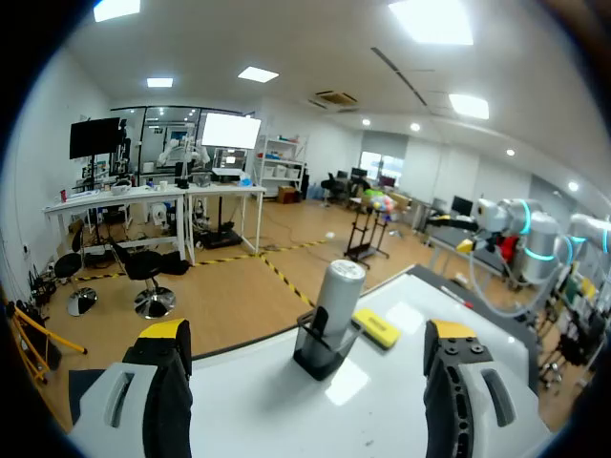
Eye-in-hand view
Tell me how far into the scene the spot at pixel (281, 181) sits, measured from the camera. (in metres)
approx. 4.84 m

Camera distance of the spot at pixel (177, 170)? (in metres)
approx. 2.25 m

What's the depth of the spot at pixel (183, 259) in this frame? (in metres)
approx. 1.64 m

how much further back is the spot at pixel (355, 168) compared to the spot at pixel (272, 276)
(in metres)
approx. 3.53 m

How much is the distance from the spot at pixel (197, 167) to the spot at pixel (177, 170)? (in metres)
approx. 0.46 m

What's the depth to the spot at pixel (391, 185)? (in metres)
approx. 4.94 m

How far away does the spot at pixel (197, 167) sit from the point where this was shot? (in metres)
approx. 2.68 m

